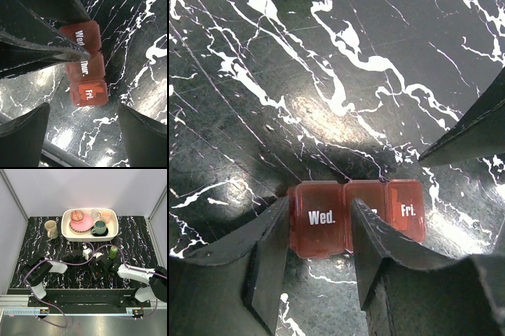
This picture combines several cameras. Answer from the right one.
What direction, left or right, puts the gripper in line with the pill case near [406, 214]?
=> To reach the pill case near [406, 214], the hand has to go right.
